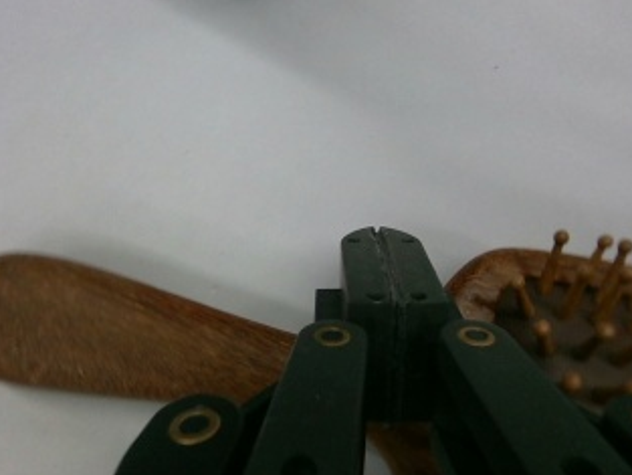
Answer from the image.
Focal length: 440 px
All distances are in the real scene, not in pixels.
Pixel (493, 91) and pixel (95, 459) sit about 15 cm from each other.
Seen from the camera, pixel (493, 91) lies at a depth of 14 cm.
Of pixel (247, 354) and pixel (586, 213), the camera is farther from pixel (586, 213).
